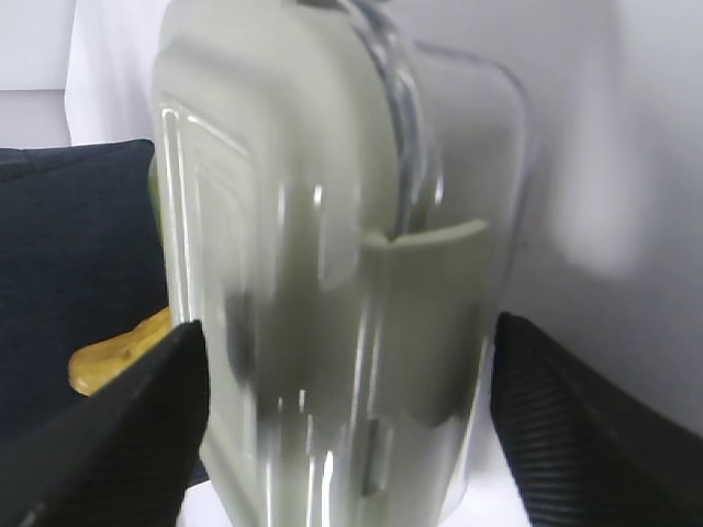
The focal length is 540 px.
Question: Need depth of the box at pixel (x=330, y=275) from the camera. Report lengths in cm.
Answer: 8.7

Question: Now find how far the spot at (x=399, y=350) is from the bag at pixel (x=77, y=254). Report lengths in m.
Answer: 0.292

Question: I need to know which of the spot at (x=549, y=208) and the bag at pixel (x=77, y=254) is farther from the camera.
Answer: bag at pixel (x=77, y=254)

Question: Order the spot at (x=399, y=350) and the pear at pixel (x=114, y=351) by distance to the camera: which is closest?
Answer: spot at (x=399, y=350)

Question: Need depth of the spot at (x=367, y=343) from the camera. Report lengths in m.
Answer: 0.087

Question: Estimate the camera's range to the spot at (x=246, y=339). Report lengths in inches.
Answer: 4.4

